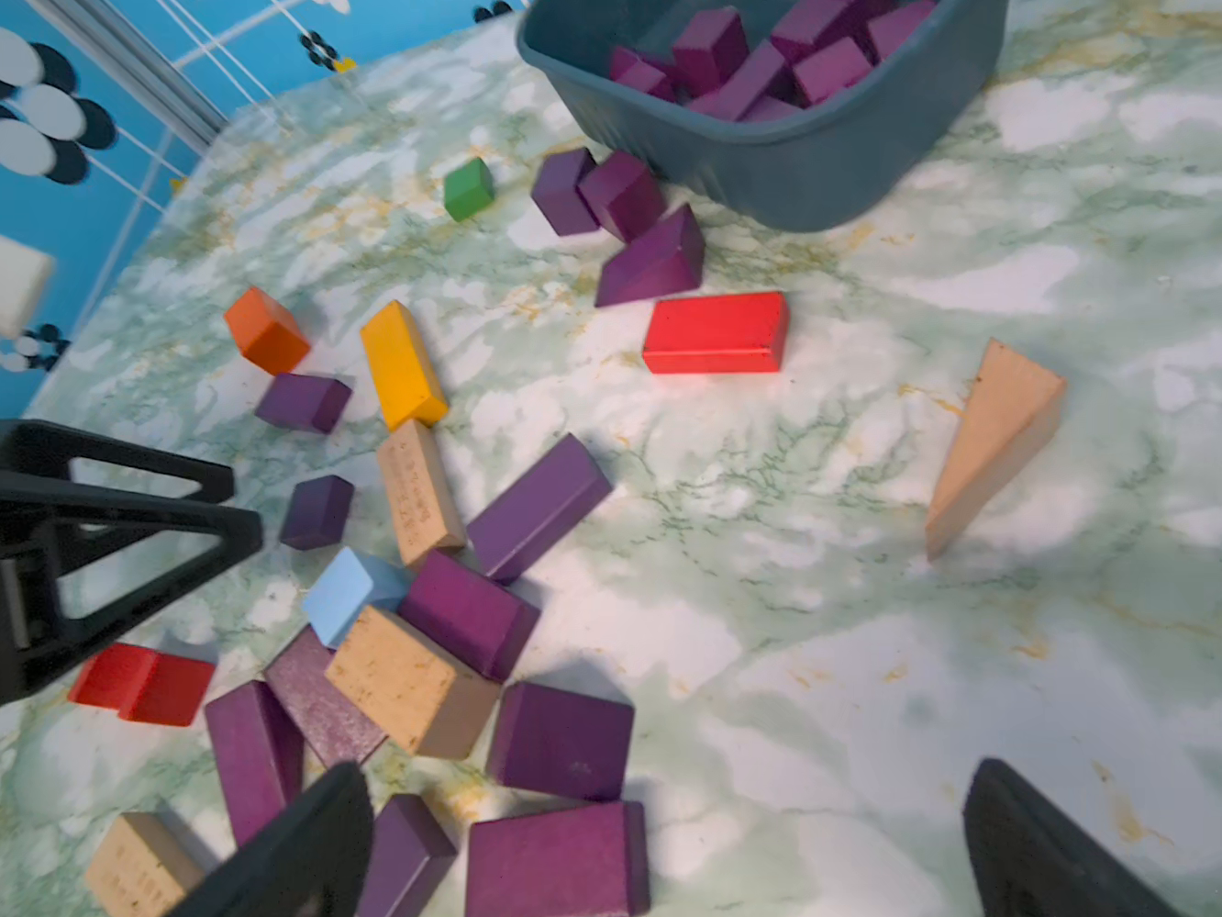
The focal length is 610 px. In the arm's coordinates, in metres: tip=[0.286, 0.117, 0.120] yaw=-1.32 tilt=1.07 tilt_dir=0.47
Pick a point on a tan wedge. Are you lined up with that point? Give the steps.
Tan wedge: at (993, 439)
Spot straight below the gripper: (787, 832)
Error right in the image ≈ 0.076 m
Error up in the image ≈ 0.092 m
Image right, in the arm's axes = (cos(yaw), sin(yaw)) = (cos(-1.32), sin(-1.32)) = (0.248, -0.969)
Image up, in the arm's axes = (-sin(yaw), cos(yaw)) = (0.969, 0.248)
Move = error right × image right + error up × image up = 0.076 × (0.248, -0.969) + 0.092 × (0.969, 0.248) = (0.108, -0.051) m
New position = tip + move = (0.286, 0.117) + (0.108, -0.051) = (0.394, 0.066) m
Length of the move = √(0.108² + (-0.051)²) = 0.119 m
Lined up (within 0.02 m)? 0.119 ≥ 0.02, so no
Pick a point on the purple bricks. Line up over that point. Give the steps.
Purple bricks: at (559, 740)
Spot straight below the gripper: (787, 832)
Error right in the image ≈ -0.068 m
Error up in the image ≈ 0.024 m
Image right, in the arm's axes = (cos(yaw), sin(yaw)) = (cos(-1.32), sin(-1.32)) = (0.248, -0.969)
Image up, in the arm's axes = (-sin(yaw), cos(yaw)) = (0.969, 0.248)
Move = error right × image right + error up × image up = -0.068 × (0.248, -0.969) + 0.024 × (0.969, 0.248) = (0.006, 0.072) m
New position = tip + move = (0.286, 0.117) + (0.006, 0.072) = (0.292, 0.189) m
Length of the move = √(0.006² + 0.072²) = 0.072 m
Lined up already (within 0.02 m)? 0.072 ≥ 0.02, so no
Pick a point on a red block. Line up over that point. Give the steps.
Red block: at (714, 333)
Spot straight below the gripper: (787, 832)
Error right in the image ≈ -0.009 m
Error up in the image ≈ 0.167 m
Image right, in the arm's axes = (cos(yaw), sin(yaw)) = (cos(-1.32), sin(-1.32)) = (0.248, -0.969)
Image up, in the arm's axes = (-sin(yaw), cos(yaw)) = (0.969, 0.248)
Move = error right × image right + error up × image up = -0.009 × (0.248, -0.969) + 0.167 × (0.969, 0.248) = (0.160, 0.050) m
New position = tip + move = (0.286, 0.117) + (0.160, 0.050) = (0.446, 0.167) m
Length of the move = √(0.160² + 0.050²) = 0.168 m
Lined up already (within 0.02 m)? 0.168 ≥ 0.02, so no
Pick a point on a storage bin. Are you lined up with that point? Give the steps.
Storage bin: at (815, 164)
Spot straight below the gripper: (787, 832)
Error right in the image ≈ 0.042 m
Error up in the image ≈ 0.208 m
Image right, in the arm's axes = (cos(yaw), sin(yaw)) = (cos(-1.32), sin(-1.32)) = (0.248, -0.969)
Image up, in the arm's axes = (-sin(yaw), cos(yaw)) = (0.969, 0.248)
Move = error right × image right + error up × image up = 0.042 × (0.248, -0.969) + 0.208 × (0.969, 0.248) = (0.212, 0.011) m
New position = tip + move = (0.286, 0.117) + (0.212, 0.011) = (0.498, 0.128) m
Length of the move = √(0.212² + 0.011²) = 0.212 m
Lined up (within 0.02 m)? 0.212 ≥ 0.02, so no
